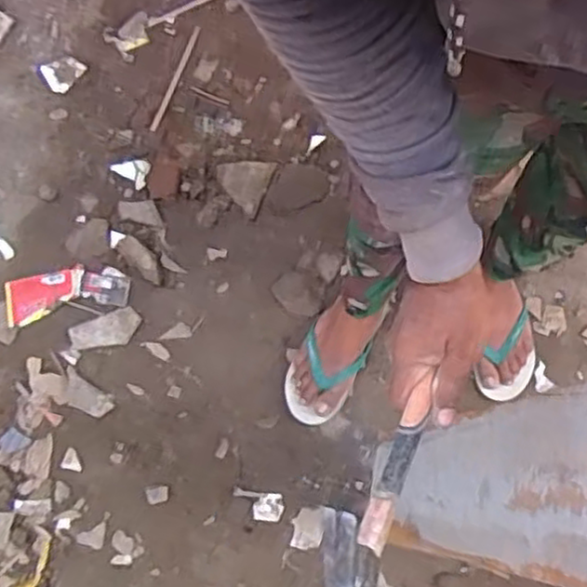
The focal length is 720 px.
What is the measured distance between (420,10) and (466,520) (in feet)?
1.797

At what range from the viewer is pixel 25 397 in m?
1.322

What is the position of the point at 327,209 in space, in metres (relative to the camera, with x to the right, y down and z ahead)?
(0.071, -0.156, 1.367)

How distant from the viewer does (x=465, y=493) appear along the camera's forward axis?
79.9cm

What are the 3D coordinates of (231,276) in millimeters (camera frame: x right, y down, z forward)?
(-108, -29, 1364)

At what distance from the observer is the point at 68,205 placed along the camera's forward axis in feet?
4.717

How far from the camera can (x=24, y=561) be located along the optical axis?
1237mm

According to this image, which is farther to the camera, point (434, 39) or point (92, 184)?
point (92, 184)

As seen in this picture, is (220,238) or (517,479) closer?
(517,479)

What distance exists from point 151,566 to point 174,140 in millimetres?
791

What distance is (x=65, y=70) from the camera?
153.3 centimetres

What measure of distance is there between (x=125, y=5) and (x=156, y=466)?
3.144 feet

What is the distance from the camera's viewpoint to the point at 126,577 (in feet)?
3.956

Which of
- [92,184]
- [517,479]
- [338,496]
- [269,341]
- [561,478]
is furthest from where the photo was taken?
[92,184]

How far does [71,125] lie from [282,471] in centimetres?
80.0

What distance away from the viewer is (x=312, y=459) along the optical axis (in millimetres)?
1225

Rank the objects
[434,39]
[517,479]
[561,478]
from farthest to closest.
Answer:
[517,479] → [561,478] → [434,39]

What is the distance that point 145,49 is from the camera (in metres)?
1.543

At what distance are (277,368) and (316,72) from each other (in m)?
0.858

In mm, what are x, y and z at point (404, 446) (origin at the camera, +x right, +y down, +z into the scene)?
(86, 118, 536)

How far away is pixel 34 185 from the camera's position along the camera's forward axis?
146.0 centimetres

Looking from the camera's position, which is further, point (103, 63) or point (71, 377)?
point (103, 63)

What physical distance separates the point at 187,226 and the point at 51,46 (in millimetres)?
490
